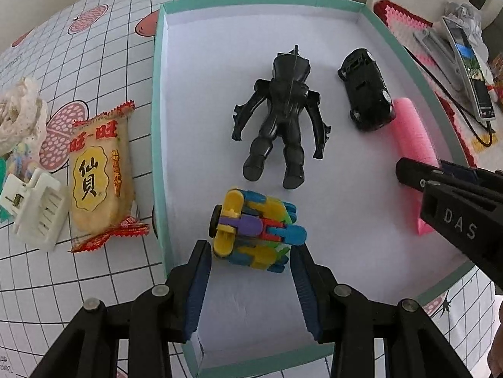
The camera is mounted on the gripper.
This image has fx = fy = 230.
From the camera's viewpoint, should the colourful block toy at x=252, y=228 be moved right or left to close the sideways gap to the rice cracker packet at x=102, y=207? left
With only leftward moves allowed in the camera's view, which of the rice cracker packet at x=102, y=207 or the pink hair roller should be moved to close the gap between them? the pink hair roller
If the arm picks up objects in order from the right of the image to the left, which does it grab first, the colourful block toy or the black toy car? the black toy car
